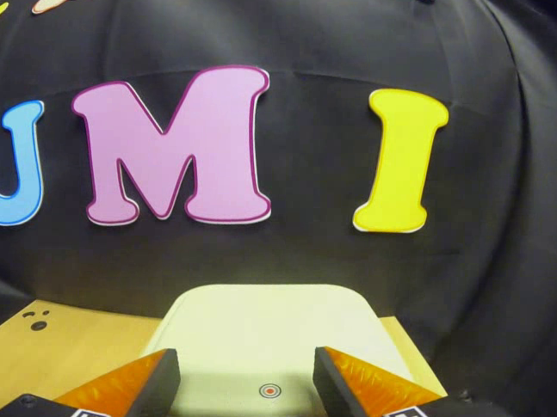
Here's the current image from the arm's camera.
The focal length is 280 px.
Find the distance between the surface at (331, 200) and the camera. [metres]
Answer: About 0.463 m from the camera.
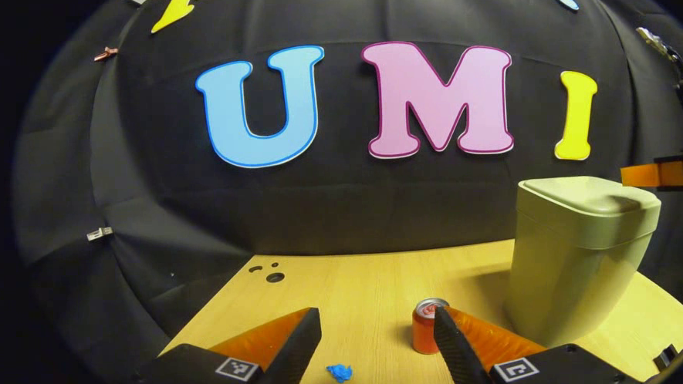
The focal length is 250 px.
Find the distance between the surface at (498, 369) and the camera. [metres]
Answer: About 0.054 m from the camera.
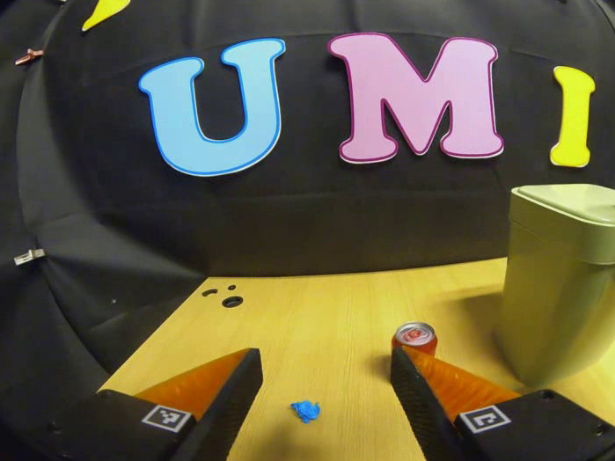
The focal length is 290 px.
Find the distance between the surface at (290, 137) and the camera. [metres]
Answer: About 0.534 m from the camera.
